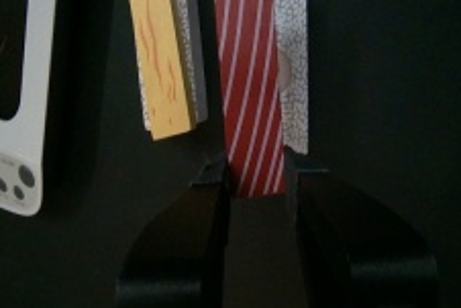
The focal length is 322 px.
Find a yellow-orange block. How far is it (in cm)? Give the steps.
Pixel: (159, 45)
Edges: (138, 52), (181, 44)
Size in pixels = sqrt((181 - 138)**2 + (52 - 44)**2) = 44 px
Physical size ~ 2.6 cm
Depth = focal length * physical size / size in pixels = 322 * 2.6 / 44 = 19.0 cm
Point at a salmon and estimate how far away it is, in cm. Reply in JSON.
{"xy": [247, 13], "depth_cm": 12.9}
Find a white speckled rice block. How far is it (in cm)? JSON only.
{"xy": [290, 66], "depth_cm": 17.7}
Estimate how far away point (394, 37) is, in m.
0.18
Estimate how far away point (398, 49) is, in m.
0.18
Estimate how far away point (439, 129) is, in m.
0.18
